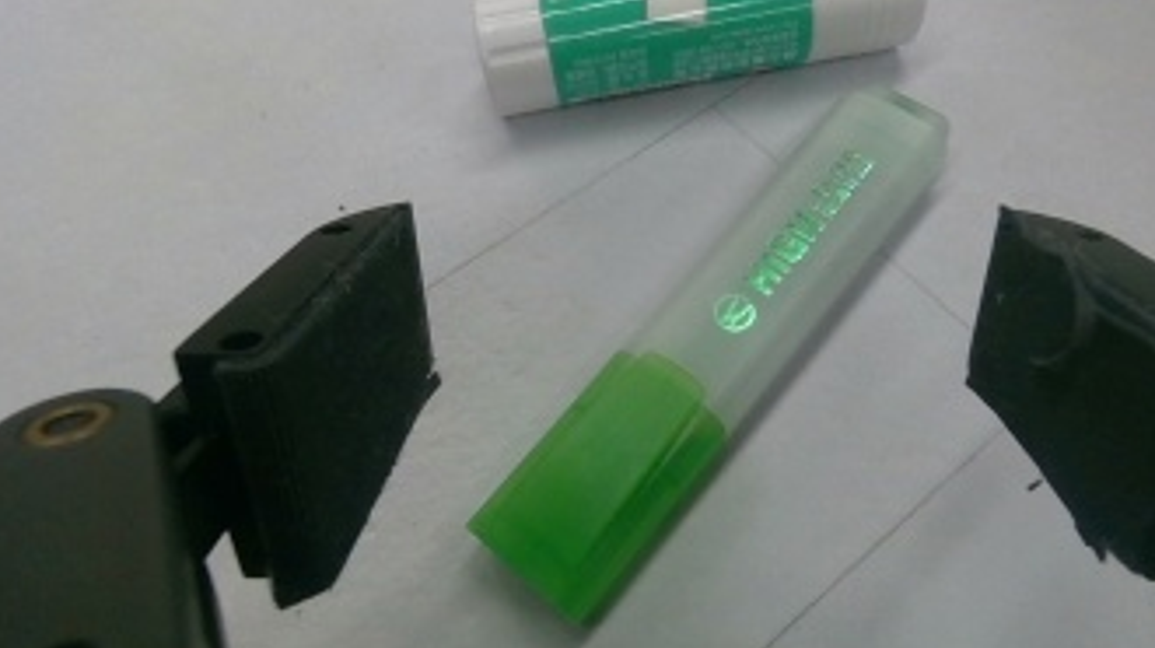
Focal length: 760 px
Q: is the translucent green highlighter over 0.043 m wide
(Y/N)
A: N.
Q: Compute the depth of the translucent green highlighter in camera coordinates. Use metres. Use a full sentence.
A: The distance between the lens and the translucent green highlighter is 0.118 m.
